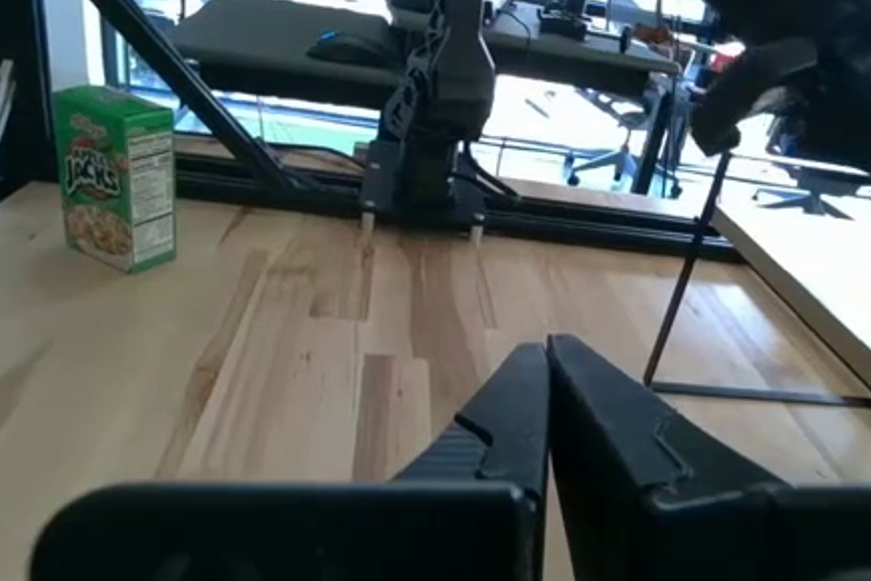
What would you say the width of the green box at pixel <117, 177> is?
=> Roughly 8.8 centimeters
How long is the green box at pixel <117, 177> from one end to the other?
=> Roughly 13.1 centimeters
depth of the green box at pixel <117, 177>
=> Roughly 45.4 centimeters
